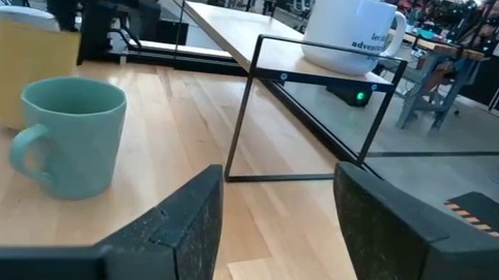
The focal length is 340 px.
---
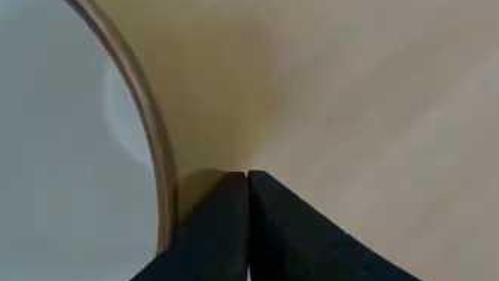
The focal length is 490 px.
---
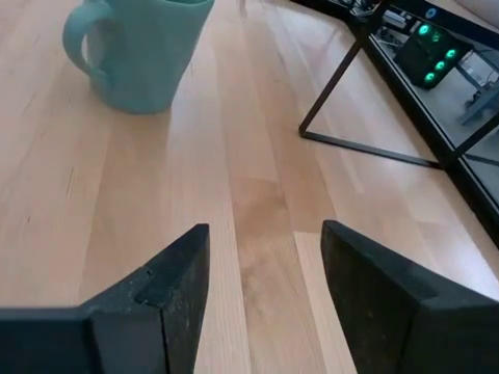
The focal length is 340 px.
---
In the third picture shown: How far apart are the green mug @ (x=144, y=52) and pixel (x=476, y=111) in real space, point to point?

377.6 centimeters

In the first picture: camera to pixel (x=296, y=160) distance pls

48.1 centimeters

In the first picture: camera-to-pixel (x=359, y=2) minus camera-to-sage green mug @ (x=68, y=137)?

9.1 centimeters

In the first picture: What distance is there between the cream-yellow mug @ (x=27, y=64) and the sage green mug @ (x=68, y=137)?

13.0 centimeters

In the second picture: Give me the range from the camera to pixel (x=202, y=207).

8.6 centimeters

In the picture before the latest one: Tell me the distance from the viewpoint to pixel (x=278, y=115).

20.1 centimeters

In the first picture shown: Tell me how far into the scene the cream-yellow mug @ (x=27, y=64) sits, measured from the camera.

33.5 centimeters

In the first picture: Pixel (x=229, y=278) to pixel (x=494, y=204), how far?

302.5 centimeters

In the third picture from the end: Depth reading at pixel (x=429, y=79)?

351.8 centimeters

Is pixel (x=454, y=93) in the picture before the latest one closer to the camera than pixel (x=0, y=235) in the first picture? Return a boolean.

True

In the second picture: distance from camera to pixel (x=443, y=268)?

19.9 centimeters

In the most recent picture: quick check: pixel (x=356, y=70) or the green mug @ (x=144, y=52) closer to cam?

The green mug @ (x=144, y=52)

